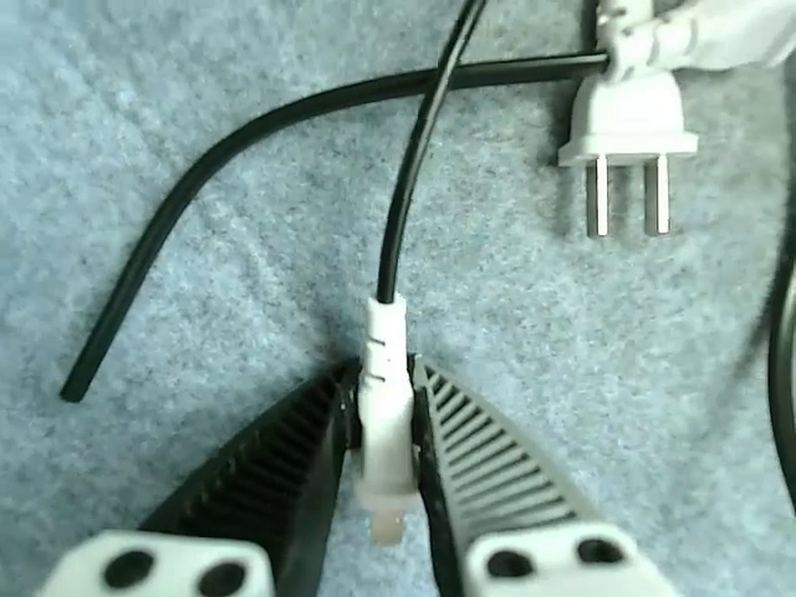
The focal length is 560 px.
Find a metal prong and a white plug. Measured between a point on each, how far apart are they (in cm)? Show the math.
Metal prong: at (656, 168), depth ≈ 12.0 cm
White plug: at (388, 481), depth ≈ 11.8 cm
Offset in the image plane ≈ 8.7 cm
Depth offset = 12.0 - 11.8 = 0.2 cm
Total distance = sqrt(offset in the image plane^2 + depth offset^2) = sqrt(8.7^2 + 0.2^2) = 8.7 cm
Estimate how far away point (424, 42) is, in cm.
11.6
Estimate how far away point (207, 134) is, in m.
0.11
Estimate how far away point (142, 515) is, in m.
0.13
